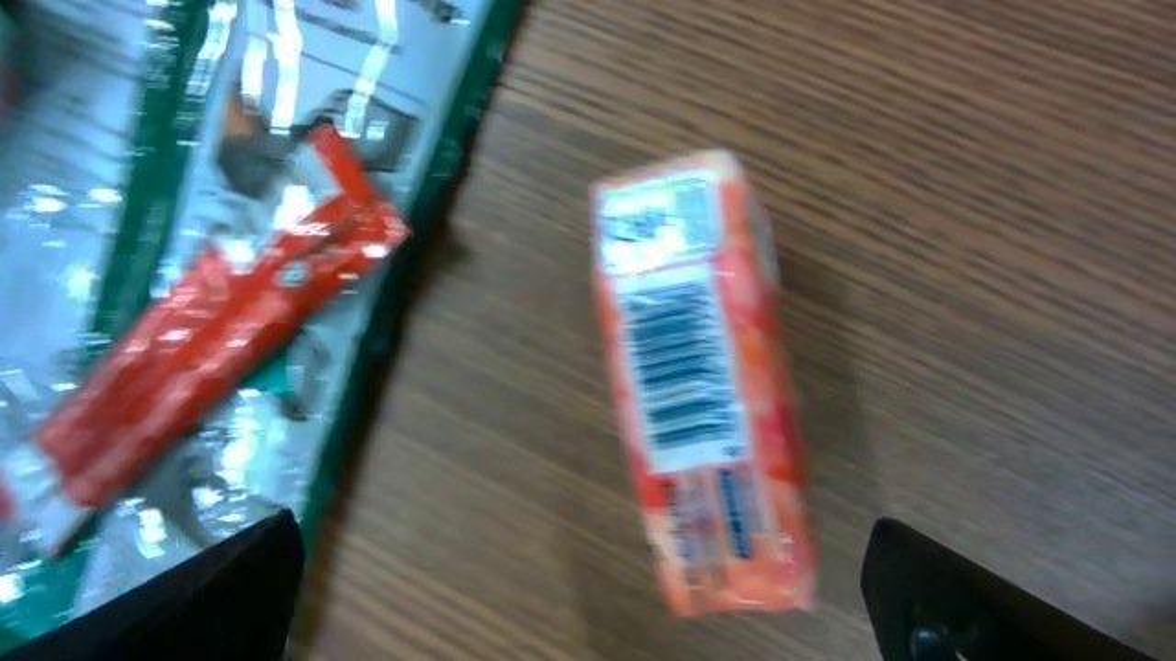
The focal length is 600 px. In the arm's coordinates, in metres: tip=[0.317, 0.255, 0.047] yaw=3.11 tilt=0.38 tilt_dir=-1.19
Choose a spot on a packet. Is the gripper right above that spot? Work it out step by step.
Packet: at (688, 283)
Going straight down, the gripper lands at: (619, 446)
Offset right in the picture: about 0.016 m
Offset up in the picture: about 0.042 m
Picture right, in the arm's axes = (cos(yaw), sin(yaw)) = (cos(3.11), sin(3.11)) = (-1.000, 0.032)
Picture up, in the arm's axes = (-sin(yaw), cos(yaw)) = (-0.032, -1.000)
Move = offset right * picture right + offset up * picture up = 0.016 * (-1.000, 0.032) + 0.042 * (-0.032, -1.000) = (-0.017, -0.041) m
Target = tip + move = (0.317, 0.255) + (-0.017, -0.041) = (0.300, 0.214) m
Distance to move = sqrt((-0.017)^2 + (-0.041)^2) = 0.044 m
Lined up (within 0.02 m)? 0.044 >= 0.02, so no
